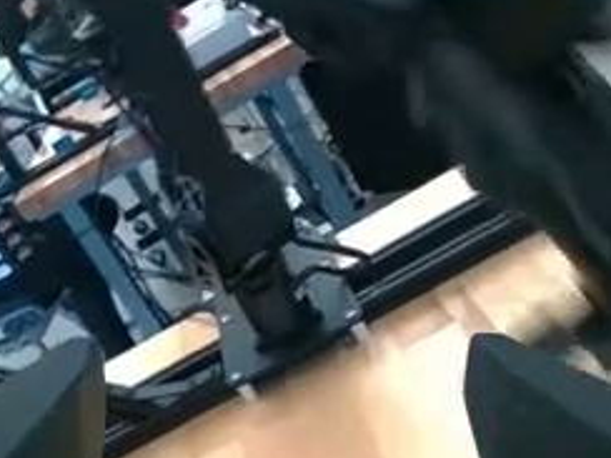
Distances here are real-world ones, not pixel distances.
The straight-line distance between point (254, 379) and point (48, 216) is one hundred forty-five centimetres.
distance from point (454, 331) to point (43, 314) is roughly one hundred sixty-five centimetres
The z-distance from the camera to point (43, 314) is two hundred six centimetres.
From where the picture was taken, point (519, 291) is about sixty-two centimetres away.
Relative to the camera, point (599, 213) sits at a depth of thirty centimetres.
